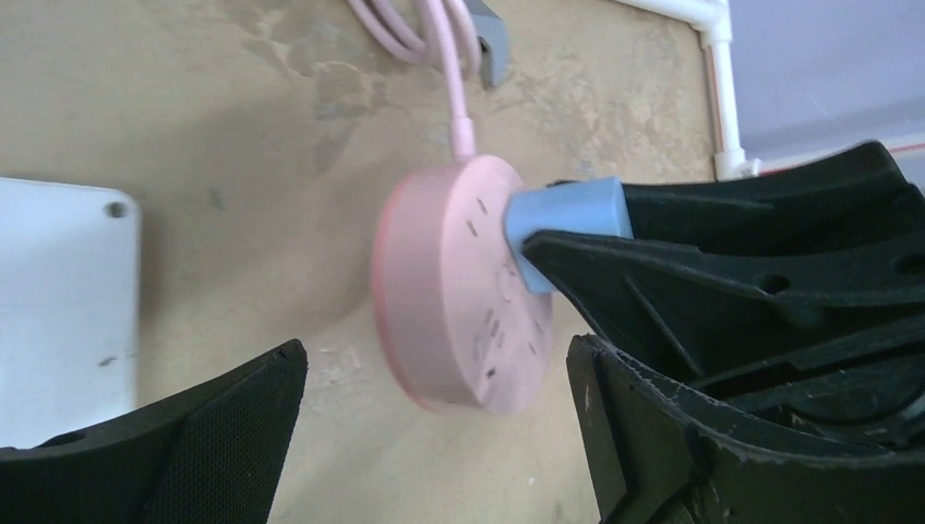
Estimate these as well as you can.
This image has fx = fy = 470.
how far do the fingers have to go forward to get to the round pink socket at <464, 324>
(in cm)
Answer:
The round pink socket at <464, 324> lies ahead of the gripper tips, along the gripper axis, by 0.5 cm.
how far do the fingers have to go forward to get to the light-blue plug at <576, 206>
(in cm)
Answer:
The light-blue plug at <576, 206> lies ahead of the gripper tips, along the gripper axis, by 4.8 cm.
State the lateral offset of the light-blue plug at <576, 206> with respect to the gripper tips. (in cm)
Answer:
The left-right offset of the light-blue plug at <576, 206> with respect to the end effector is 4.7 cm right.
